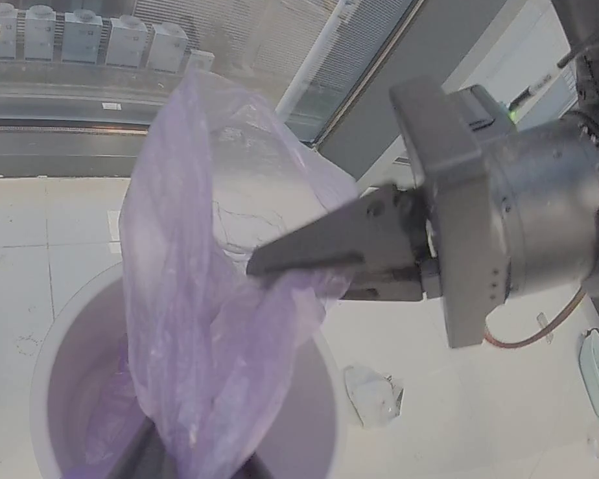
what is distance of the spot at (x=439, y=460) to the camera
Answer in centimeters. Measured from the camera, the spot at (x=439, y=460) is 60.7cm away.
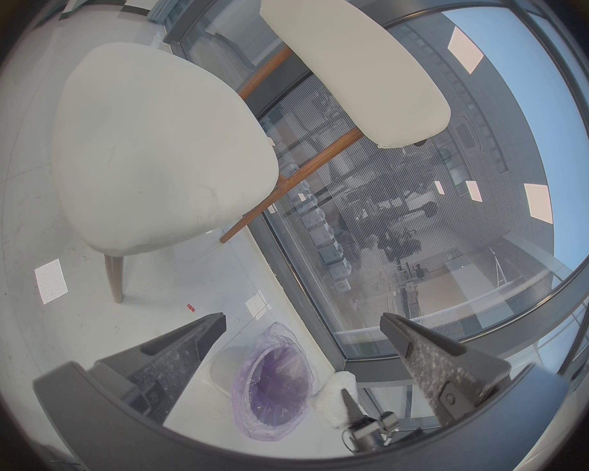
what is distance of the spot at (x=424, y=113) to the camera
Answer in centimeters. Measured from the camera, the spot at (x=424, y=113) is 16.8cm away.
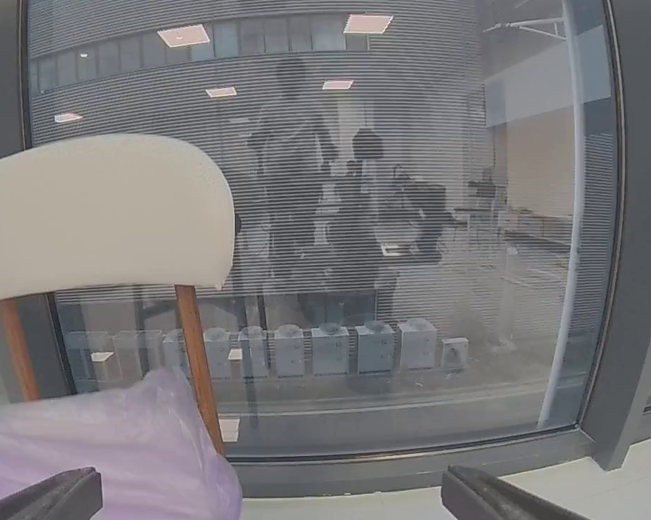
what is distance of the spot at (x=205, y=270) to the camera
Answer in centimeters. Measured from the camera, the spot at (x=205, y=270) is 38.2cm away.
